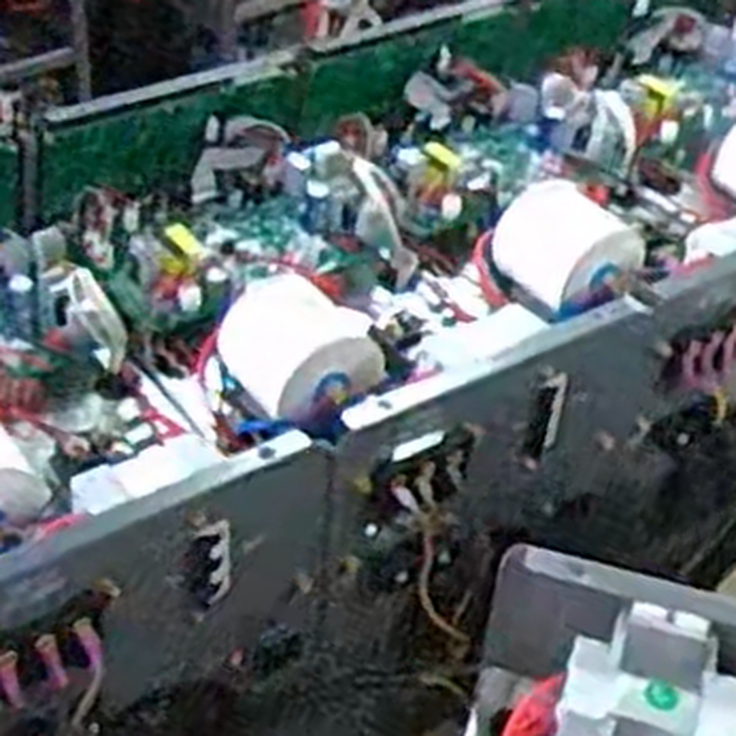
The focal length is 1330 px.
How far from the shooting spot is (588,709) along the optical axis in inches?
22.56

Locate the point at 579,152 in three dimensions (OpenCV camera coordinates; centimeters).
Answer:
(15.4, -15.8, 98.0)

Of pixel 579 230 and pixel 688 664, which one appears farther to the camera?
pixel 579 230

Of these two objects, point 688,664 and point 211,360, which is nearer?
point 688,664

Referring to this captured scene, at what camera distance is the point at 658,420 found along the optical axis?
2.679 feet

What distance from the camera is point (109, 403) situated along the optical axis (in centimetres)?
77.4

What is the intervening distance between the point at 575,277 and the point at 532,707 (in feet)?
1.057

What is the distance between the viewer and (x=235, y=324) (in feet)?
2.525

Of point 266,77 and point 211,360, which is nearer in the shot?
point 211,360

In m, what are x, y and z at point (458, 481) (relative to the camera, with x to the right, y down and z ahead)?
(0.047, 0.059, 0.702)

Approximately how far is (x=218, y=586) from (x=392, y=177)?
1.193ft

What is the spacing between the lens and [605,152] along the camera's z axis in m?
0.976

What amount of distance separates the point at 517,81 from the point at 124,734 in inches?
24.04

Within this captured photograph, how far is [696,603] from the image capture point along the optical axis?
605 millimetres

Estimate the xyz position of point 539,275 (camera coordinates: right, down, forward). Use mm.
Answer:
(110, -60, 864)

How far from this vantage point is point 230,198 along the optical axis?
0.913 metres

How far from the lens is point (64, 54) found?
3.623ft

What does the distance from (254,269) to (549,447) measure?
22.2 centimetres

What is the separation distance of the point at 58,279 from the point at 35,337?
37 mm

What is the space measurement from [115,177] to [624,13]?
469 millimetres

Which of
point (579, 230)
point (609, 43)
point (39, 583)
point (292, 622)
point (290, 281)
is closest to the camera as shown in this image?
point (39, 583)

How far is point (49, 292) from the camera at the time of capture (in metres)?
0.775

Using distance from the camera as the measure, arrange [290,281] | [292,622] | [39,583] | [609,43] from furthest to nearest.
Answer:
[609,43], [290,281], [292,622], [39,583]
